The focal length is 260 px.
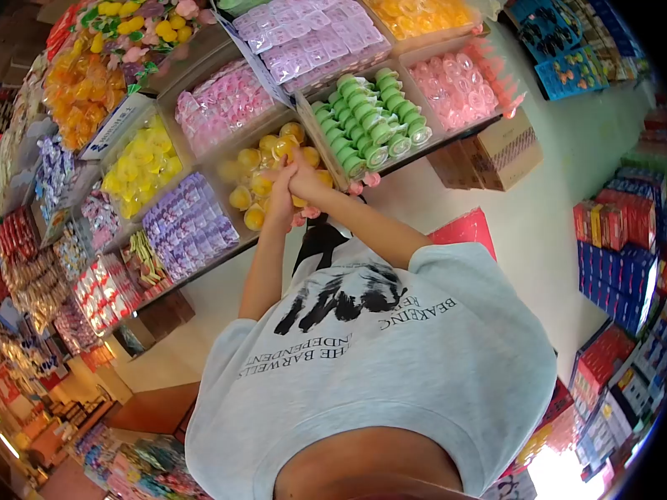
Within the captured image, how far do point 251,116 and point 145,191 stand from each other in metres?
0.366

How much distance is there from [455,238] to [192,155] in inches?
56.49

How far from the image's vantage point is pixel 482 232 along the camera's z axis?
4.821 ft

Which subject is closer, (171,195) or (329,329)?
(329,329)

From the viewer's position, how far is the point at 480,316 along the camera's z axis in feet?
0.726

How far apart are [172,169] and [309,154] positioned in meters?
0.368

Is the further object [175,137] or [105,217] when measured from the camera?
[105,217]

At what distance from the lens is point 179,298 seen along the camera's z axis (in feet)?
4.822

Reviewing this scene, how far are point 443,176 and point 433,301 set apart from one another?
1197 millimetres

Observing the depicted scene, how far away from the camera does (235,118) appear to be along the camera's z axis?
0.541 meters

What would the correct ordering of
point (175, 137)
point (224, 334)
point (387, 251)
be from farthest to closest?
point (175, 137), point (387, 251), point (224, 334)

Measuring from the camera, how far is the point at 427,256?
37.5cm

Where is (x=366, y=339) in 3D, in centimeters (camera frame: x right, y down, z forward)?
(3.2, 8.4, 23.0)

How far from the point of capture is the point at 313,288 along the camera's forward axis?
1.443 ft

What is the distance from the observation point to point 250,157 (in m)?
0.647

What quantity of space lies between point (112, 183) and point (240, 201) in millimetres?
429

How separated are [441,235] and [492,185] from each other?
1.943 ft

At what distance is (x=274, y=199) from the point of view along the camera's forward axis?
17.59 inches

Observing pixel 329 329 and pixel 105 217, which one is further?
pixel 105 217

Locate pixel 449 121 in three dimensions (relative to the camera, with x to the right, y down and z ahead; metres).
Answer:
(0.352, -0.371, 0.633)

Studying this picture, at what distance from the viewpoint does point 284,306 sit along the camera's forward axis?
38.9 centimetres

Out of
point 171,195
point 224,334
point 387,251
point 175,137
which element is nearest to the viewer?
point 224,334

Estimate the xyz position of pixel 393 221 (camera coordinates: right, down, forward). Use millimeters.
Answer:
(107, -50, 446)
